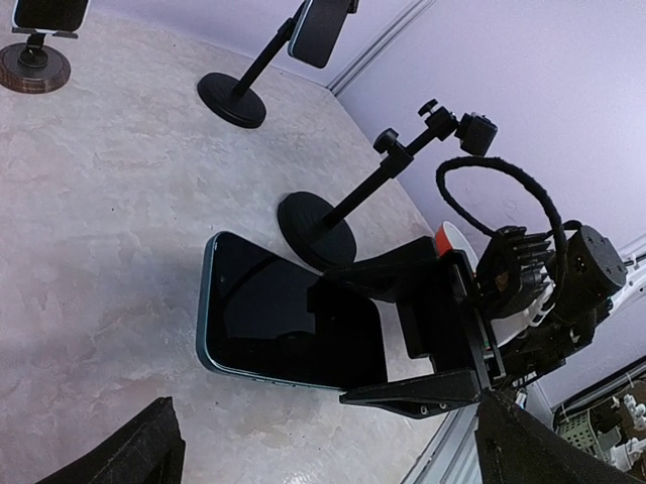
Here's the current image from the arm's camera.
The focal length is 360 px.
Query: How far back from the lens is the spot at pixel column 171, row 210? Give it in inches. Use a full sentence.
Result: From the viewpoint of this photo, the spot at pixel column 171, row 210 is 11.7 inches away.
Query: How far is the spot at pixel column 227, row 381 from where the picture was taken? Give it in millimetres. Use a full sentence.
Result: The spot at pixel column 227, row 381 lies at roughly 240 millimetres from the camera.
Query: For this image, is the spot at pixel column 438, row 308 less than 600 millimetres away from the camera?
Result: Yes
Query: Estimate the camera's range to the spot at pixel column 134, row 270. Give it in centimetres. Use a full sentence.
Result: The camera sees the spot at pixel column 134, row 270 at a depth of 23.8 centimetres.
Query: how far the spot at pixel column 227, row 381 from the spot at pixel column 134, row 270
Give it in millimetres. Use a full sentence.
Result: Measured in 3D, the distance from the spot at pixel column 227, row 381 to the spot at pixel column 134, row 270 is 106 millimetres.
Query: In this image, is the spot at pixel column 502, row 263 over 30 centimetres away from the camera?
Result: No
